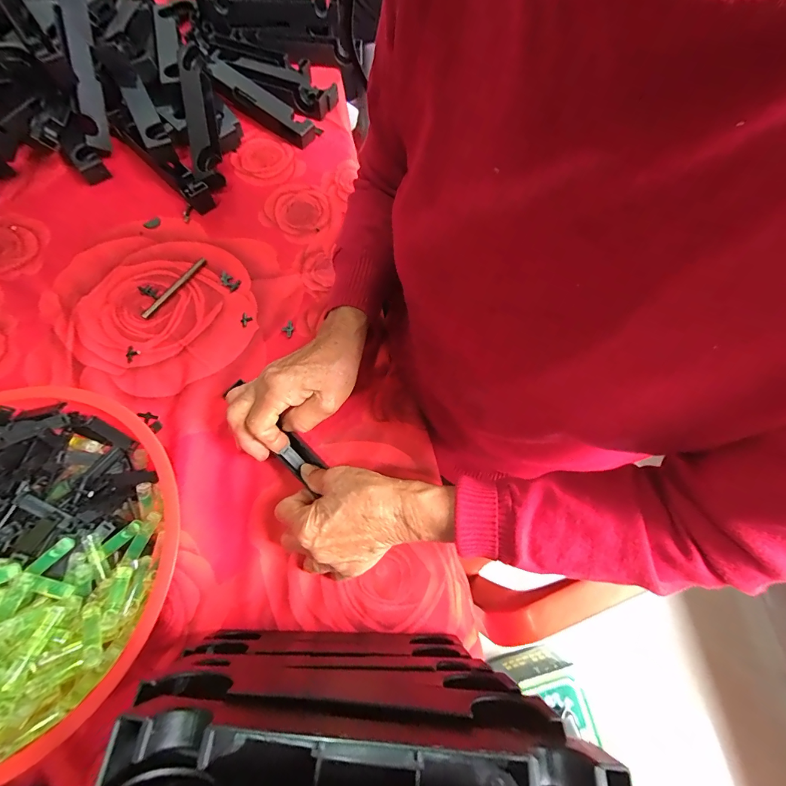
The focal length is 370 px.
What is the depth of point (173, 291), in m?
0.414
